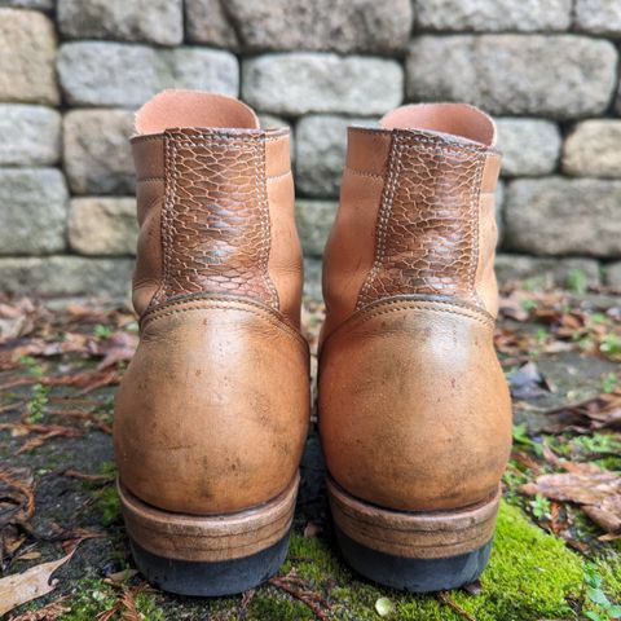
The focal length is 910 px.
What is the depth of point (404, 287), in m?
0.384
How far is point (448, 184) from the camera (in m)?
0.380
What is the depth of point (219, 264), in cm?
38.1
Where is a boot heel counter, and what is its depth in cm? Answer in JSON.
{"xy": [212, 406], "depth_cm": 36.2}
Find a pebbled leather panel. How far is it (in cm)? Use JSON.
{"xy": [427, 220], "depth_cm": 38.3}
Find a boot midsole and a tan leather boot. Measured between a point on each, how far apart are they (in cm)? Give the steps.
Boot midsole: at (208, 528), depth ≈ 36.0 cm
Tan leather boot: at (211, 347), depth ≈ 37.0 cm
Gap in the image plane ≈ 7.1 cm
Depth gap = 37.0 − 36.0 = 1.0 cm
Total distance = √(gap in the image plane² + depth gap²) = √(7.1² + 1.0²) = 7.2 cm
